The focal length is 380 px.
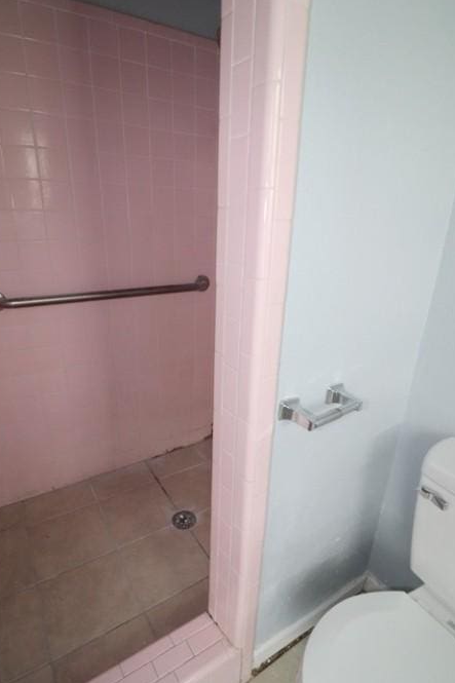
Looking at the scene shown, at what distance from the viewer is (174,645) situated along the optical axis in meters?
0.97

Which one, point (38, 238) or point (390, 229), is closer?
point (390, 229)

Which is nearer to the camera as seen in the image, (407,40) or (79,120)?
(407,40)

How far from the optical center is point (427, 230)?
0.89 meters

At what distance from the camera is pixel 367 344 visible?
2.95ft

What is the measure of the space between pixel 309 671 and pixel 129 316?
1.33 metres

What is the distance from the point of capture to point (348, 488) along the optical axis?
1.07m

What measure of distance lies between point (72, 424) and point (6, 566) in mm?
569

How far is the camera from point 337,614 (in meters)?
0.87

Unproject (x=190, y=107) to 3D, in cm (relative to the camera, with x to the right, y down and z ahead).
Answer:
(-15, -93, 156)

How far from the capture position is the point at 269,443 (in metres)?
0.79

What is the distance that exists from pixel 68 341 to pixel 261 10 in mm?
1288

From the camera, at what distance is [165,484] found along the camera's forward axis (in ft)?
5.85

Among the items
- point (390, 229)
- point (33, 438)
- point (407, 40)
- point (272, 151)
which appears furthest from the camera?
point (33, 438)

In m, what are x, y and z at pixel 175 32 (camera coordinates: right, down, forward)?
(-0.20, -1.14, 1.45)

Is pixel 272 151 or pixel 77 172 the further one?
pixel 77 172

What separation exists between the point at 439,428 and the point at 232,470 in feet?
1.93

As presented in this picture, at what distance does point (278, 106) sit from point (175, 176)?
1.12 m

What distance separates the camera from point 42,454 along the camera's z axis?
1.61 metres

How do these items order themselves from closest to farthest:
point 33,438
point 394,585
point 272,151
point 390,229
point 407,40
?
1. point 272,151
2. point 407,40
3. point 390,229
4. point 394,585
5. point 33,438

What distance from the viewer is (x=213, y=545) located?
0.95 metres

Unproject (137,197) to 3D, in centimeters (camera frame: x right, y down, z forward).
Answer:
(-36, -57, 152)

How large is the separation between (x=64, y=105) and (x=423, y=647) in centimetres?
183
